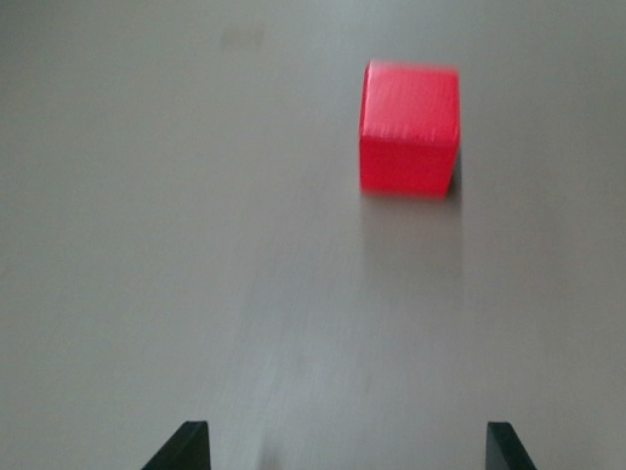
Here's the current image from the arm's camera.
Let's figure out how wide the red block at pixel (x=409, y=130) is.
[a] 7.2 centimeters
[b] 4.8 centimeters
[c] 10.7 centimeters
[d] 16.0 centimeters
[b] 4.8 centimeters

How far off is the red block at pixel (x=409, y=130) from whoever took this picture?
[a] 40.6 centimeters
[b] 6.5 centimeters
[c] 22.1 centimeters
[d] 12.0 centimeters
[c] 22.1 centimeters

